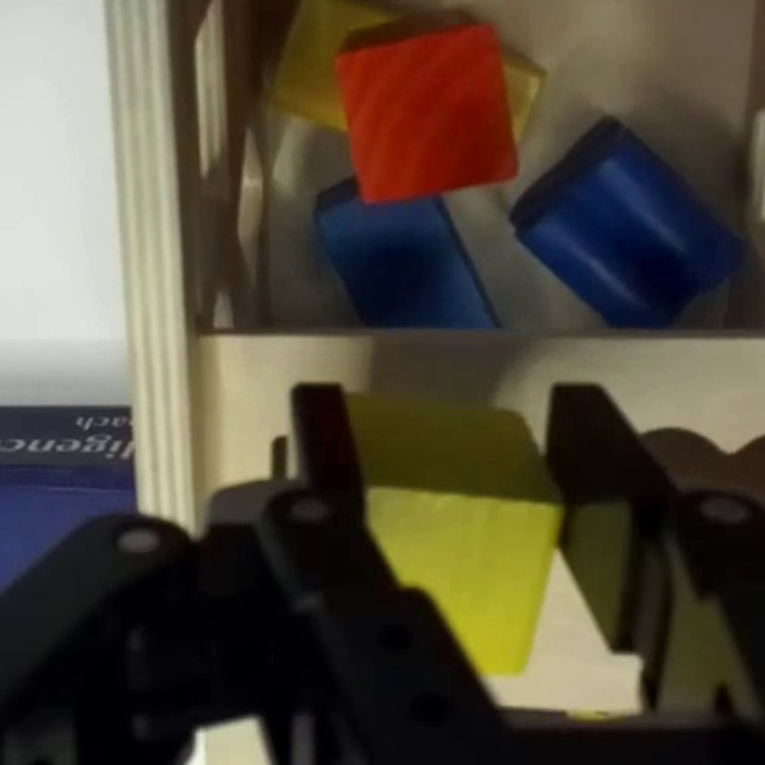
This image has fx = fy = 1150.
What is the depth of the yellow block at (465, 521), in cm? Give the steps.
Real size ≈ 4.0 cm
Endpoints: (444, 402), (493, 678)
Apparent size = √((493 − 444)² + (678 − 402)²) = 280 px
Distance = focal length × real size / apparent size = 1150 × 4.0 / 280 = 16.4 cm
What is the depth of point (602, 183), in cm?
26.8
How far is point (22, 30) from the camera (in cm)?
31.8
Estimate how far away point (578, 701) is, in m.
0.214
